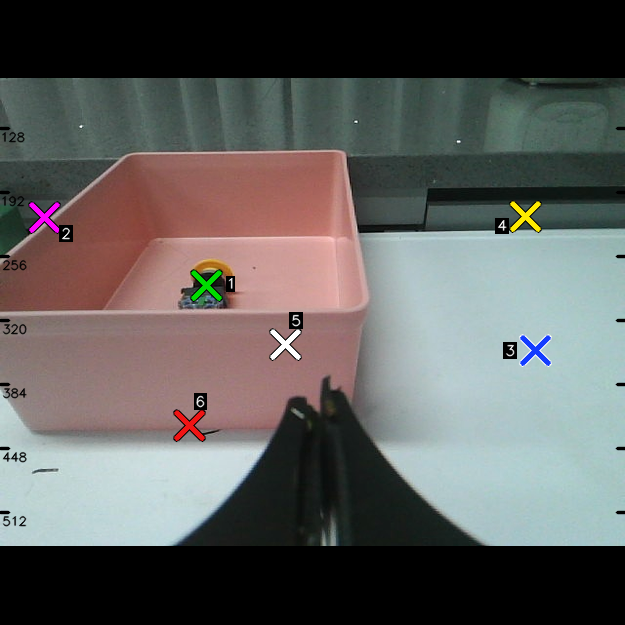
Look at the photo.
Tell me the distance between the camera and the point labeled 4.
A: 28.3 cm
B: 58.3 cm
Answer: B
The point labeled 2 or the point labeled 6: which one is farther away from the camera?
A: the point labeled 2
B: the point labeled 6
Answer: A
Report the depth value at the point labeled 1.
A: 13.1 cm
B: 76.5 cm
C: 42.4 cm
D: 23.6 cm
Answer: C
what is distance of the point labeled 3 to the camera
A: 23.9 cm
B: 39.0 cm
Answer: B
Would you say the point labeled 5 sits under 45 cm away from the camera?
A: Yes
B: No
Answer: A
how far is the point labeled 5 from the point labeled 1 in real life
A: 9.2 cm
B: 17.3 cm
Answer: B
